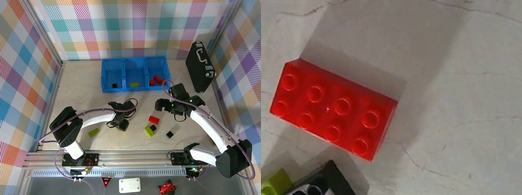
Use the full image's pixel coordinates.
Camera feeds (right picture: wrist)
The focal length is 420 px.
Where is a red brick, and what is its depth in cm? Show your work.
Location: (335, 109)
Edge pixels: (278, 84), (385, 132)
Size in the image = √((385 − 278)² + (132 − 84)²) = 117 px
Physical size ≈ 6.3 cm
Distance = focal length × physical size ÷ size in the image = 420 × 6.3 ÷ 117 = 22.6 cm
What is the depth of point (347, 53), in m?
0.239
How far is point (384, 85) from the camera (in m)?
0.234
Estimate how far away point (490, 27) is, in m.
0.213
